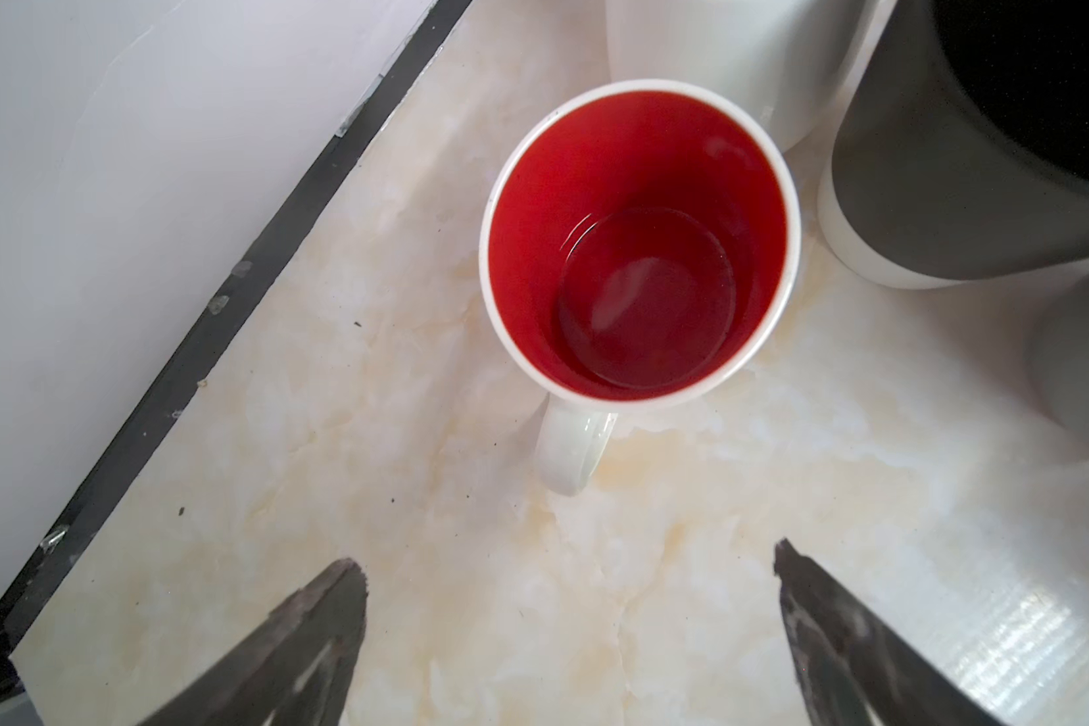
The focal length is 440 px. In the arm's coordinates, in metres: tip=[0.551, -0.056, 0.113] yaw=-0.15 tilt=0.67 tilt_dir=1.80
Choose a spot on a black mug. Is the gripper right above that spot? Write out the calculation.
Black mug: at (1013, 150)
Where the gripper would land: (626, 499)
Offset right in the image: about 0.087 m
Offset up in the image: about 0.079 m
Image right, in the arm's axes = (cos(yaw), sin(yaw)) = (cos(-0.15), sin(-0.15)) = (0.989, -0.149)
Image up, in the arm's axes = (-sin(yaw), cos(yaw)) = (0.149, 0.989)
Move = offset right * image right + offset up * image up = 0.087 * (0.989, -0.149) + 0.079 * (0.149, 0.989) = (0.098, 0.065) m
Target = tip + move = (0.551, -0.056) + (0.098, 0.065) = (0.649, 0.009) m
Distance to move = sqrt(0.098^2 + 0.065^2) = 0.118 m
Lined up (within 0.02 m)? 0.118 >= 0.02, so no
